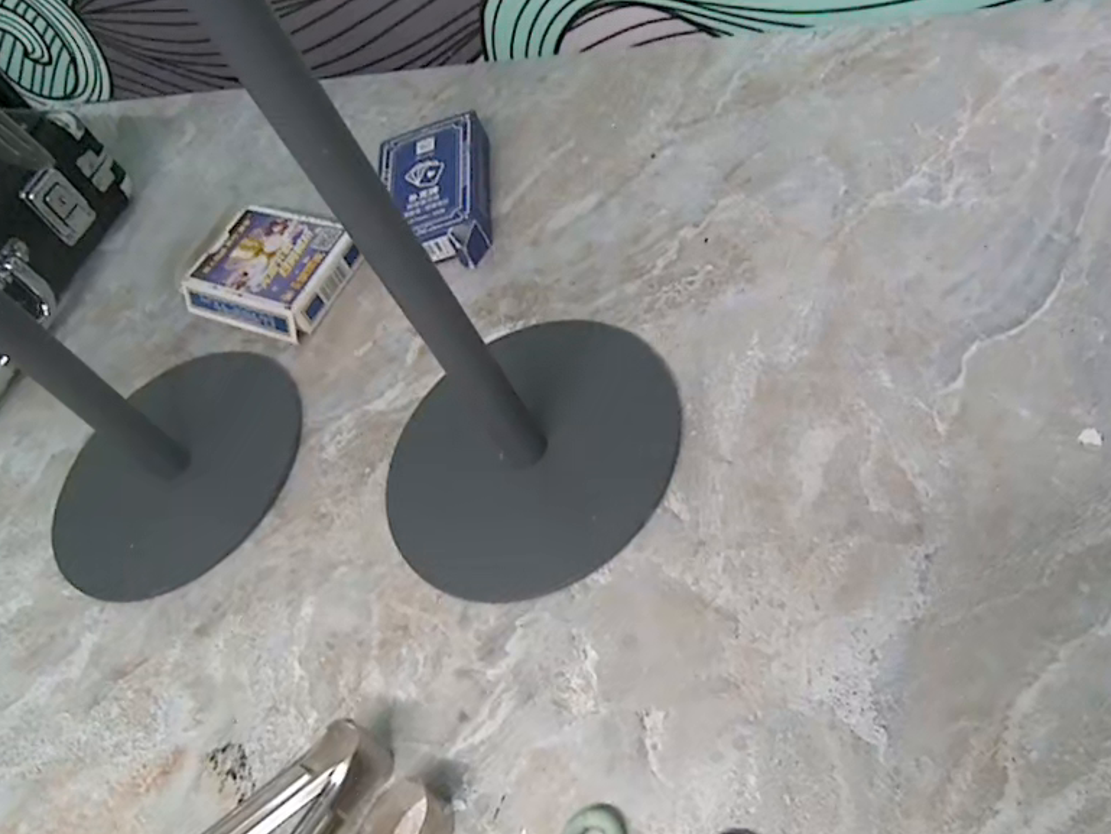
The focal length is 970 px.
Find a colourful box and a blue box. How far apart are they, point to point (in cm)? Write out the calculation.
Colourful box: pixel (279, 262), depth ≈ 54.2 cm
Blue box: pixel (434, 165), depth ≈ 55.2 cm
Offset across the image ≈ 10.0 cm
Depth offset = 55.2 − 54.2 = 1.0 cm
Distance = √(offset across the image² + depth offset²) = √(10.0² + 1.0²) = 10.0 cm
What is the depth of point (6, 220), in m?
0.588
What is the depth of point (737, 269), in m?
0.471
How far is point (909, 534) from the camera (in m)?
0.375
